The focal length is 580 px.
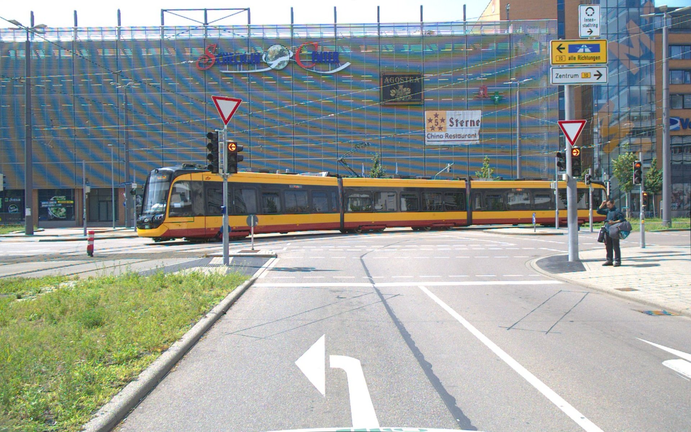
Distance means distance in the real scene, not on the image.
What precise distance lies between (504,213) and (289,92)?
37.4m

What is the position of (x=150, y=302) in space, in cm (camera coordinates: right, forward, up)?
(-306, 888, -131)

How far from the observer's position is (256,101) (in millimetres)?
71471

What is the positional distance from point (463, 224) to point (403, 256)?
23019 mm

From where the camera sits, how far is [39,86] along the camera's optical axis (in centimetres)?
7998

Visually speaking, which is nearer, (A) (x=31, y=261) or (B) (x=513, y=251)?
(A) (x=31, y=261)

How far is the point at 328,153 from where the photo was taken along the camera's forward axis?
7151cm

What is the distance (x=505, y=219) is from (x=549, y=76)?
86.2ft

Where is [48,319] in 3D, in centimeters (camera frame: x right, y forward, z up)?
(-413, 792, -140)

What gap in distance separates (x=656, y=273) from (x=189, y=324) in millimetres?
10575

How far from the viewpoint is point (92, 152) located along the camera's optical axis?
71.5 m

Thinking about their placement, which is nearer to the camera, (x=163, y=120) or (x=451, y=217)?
(x=451, y=217)

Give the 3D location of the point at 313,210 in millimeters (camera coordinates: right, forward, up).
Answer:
(-2187, 33580, 119)

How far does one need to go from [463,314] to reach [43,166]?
74523 mm

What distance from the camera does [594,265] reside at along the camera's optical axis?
15.5 m

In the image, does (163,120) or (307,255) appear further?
(163,120)

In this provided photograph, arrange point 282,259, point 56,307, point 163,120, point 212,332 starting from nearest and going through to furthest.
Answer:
point 212,332
point 56,307
point 282,259
point 163,120

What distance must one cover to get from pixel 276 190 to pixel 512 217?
19492 millimetres

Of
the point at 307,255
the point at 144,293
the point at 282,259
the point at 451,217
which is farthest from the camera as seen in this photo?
the point at 451,217

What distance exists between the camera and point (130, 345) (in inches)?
244

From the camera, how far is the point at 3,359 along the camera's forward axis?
5525 mm

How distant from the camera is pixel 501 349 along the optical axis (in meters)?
6.61

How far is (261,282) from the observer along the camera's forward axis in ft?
40.6
